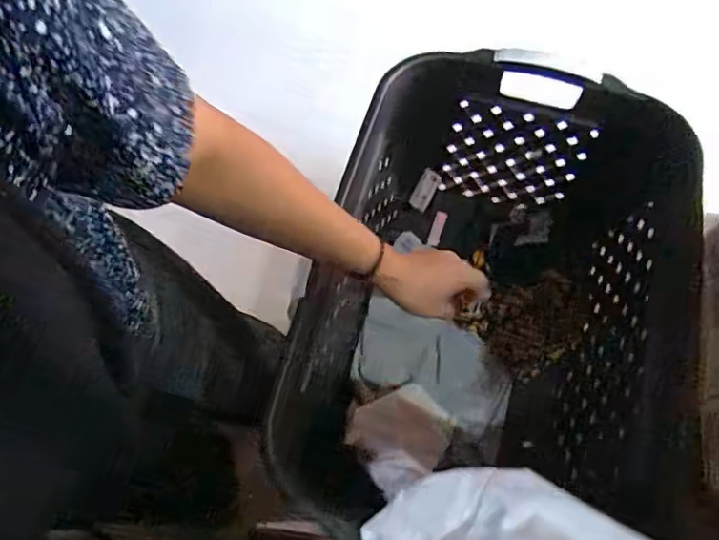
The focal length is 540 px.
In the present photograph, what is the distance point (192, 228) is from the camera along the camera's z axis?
1.080 meters

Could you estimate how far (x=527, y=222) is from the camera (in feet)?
2.773

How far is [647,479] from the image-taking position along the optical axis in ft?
1.898

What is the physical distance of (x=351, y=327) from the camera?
2.300ft

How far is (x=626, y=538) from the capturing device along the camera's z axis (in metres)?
0.389

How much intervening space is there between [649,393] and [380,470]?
32.3cm

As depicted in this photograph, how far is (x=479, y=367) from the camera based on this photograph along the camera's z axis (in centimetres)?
73.5

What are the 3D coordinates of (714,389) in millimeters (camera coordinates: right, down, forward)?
(376, 127, 567)

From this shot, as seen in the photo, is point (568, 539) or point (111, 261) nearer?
point (568, 539)

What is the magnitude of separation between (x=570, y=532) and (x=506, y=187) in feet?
1.737

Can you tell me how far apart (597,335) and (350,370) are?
0.321 metres

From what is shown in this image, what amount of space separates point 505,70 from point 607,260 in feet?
0.911

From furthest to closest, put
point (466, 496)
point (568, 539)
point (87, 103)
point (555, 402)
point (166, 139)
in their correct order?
point (555, 402) > point (466, 496) > point (568, 539) > point (166, 139) > point (87, 103)

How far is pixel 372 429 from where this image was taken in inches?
26.63

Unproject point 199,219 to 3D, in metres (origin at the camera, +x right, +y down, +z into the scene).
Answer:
(-0.318, -0.100, 1.065)

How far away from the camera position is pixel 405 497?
17.40 inches

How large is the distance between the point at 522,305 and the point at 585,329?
0.279 ft

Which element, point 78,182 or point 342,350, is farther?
point 342,350

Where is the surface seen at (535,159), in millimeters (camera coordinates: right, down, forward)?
(248, -155, 756)

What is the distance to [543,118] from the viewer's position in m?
0.692

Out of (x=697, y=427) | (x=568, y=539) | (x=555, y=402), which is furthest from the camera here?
(x=555, y=402)

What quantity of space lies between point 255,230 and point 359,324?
0.300 meters
